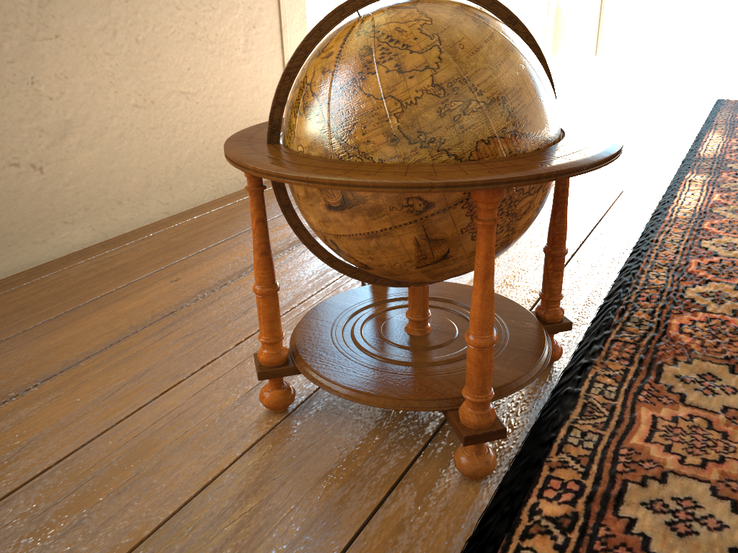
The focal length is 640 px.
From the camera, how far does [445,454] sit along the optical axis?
2.12m

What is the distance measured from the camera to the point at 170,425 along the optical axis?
2.32 metres

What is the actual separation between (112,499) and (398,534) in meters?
0.89

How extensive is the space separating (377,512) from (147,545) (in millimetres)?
658

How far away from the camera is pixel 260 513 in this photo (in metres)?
1.90

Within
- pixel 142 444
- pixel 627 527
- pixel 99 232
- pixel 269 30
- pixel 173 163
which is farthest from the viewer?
pixel 269 30

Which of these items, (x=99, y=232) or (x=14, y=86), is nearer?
(x=14, y=86)

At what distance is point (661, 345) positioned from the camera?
269 centimetres

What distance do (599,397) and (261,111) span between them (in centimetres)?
391

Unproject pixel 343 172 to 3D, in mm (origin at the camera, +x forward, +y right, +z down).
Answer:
(1639, -66, -300)

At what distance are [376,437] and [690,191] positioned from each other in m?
3.69

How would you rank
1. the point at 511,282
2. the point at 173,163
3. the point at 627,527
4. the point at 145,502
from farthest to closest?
the point at 173,163
the point at 511,282
the point at 145,502
the point at 627,527

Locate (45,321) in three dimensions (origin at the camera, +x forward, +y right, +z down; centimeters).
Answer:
(313, -159, 16)

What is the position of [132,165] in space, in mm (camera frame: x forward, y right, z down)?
(4284, -1582, -827)

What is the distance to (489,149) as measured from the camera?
1732 millimetres

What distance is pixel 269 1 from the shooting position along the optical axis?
515cm

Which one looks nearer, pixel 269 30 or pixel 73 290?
pixel 73 290

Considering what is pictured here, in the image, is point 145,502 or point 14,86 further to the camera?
point 14,86

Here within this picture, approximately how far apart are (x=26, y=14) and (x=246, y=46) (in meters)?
1.81

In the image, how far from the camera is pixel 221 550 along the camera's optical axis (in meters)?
1.78

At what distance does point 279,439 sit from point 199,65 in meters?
3.35

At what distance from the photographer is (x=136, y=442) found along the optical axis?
2.24 meters

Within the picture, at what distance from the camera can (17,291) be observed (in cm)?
347
